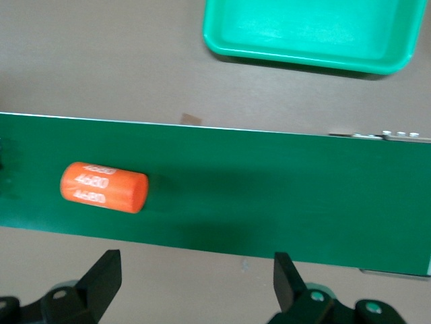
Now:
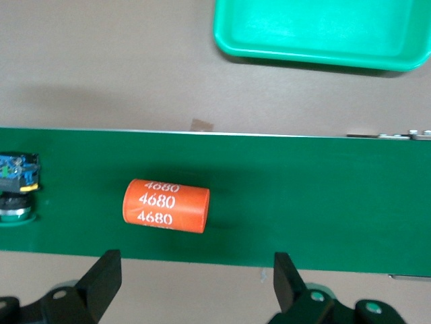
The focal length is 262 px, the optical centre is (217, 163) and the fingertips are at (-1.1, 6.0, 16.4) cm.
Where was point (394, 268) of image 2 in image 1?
[376, 264]
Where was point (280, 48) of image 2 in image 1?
[267, 49]
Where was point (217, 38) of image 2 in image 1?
[205, 37]
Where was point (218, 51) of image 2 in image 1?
[208, 50]
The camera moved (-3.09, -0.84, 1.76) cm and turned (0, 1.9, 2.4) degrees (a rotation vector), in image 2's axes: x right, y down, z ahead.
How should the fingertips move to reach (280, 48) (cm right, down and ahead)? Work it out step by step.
In image 1: (267, 49)
Lens distortion: small
With the camera's turn undone = (267, 49) rotated by (0, -1.9, -2.4) degrees = (253, 48)
Shift in x = 253 − 280 = -27 px
Pixels from centre = 253 − 217 = 36 px
Depth = (focal length × move right − pixels from centre × move ahead) ÷ shift = (262 × (-3.09) − 36 × 1.76) ÷ (-27) = (-809.58 − 63.36) ÷ (-27) = -872.94 ÷ (-27) = 32.3 cm
Right of the camera = (x − centre x) × depth ÷ focal length = (280 − 217) × 32.3 ÷ 262 = 7.8 cm
Down from the camera = (y − centre y) × depth ÷ focal length = (48 − 163) × 32.3 ÷ 262 = -14.2 cm
Offset = (right, down, depth) − fingertips = (7.8, -14.2, 32.3) − (-1.1, 6.0, 16.4) = (8.9, -20.2, 15.9) cm
Would closing now pinch that exact spot? no
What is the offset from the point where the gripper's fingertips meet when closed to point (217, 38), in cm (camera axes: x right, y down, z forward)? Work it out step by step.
In image 1: (205, 37)
Lens distortion: small
With the camera's turn undone = (205, 37) rotated by (0, -1.9, -2.4) degrees = (191, 37)
Shift in x = 191 − 217 = -26 px
Pixels from centre = 191 − 217 = -26 px
Depth = (focal length × move right − pixels from centre × move ahead) ÷ shift = (262 × (-3.09) − (-26) × 1.76) ÷ (-26) = (-809.58 − (-45.76)) ÷ (-26) = -763.82 ÷ (-26) = 29.4 cm
Right of the camera = (x − centre x) × depth ÷ focal length = (217 − 217) × 29.4 ÷ 262 = 0.0 cm
Down from the camera = (y − centre y) × depth ÷ focal length = (38 − 163) × 29.4 ÷ 262 = -14.0 cm
Offset = (right, down, depth) − fingertips = (0.0, -14.0, 29.4) − (-1.1, 6.0, 16.4) = (1.1, -20.0, 13.0) cm
Would closing now pinch that exact spot? no
